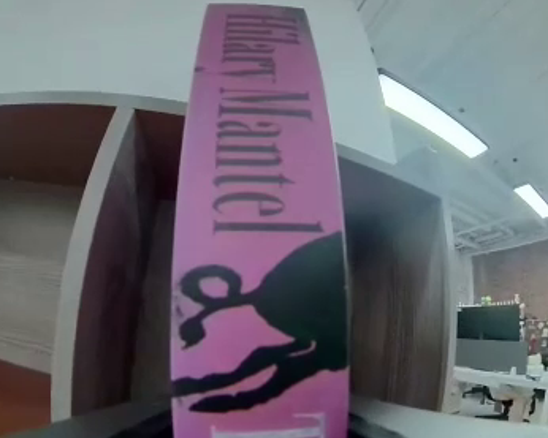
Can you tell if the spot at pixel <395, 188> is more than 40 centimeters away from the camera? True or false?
false
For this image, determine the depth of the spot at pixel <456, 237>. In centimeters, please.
~389.7 centimeters
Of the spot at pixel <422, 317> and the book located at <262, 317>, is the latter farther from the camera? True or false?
false
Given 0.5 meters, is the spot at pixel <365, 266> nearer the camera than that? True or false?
true
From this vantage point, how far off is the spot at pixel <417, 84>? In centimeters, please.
~164.2 centimeters
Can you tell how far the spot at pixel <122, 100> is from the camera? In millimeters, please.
~130 millimeters
